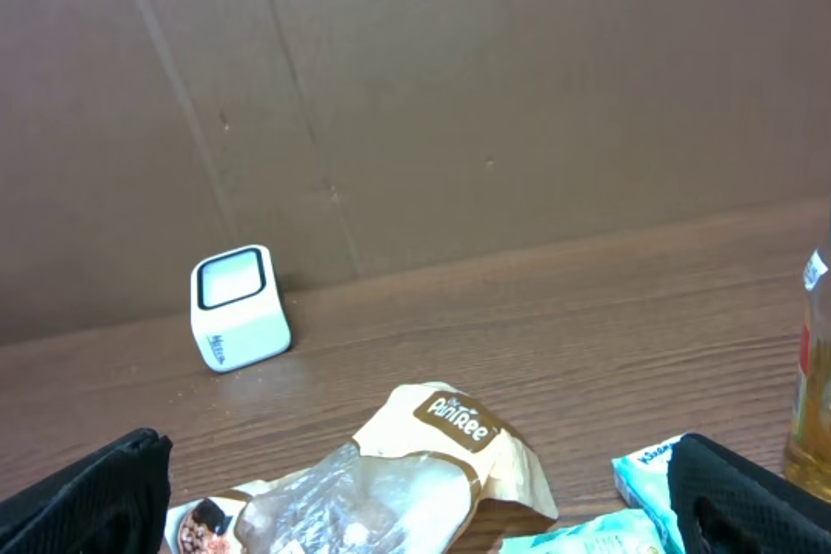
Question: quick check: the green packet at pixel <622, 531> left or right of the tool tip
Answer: Right, no doubt.

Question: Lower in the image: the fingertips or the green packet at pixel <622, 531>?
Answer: In the image, the green packet at pixel <622, 531> appears lower than the fingertips.

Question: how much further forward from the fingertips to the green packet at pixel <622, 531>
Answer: It's 92 millimeters.

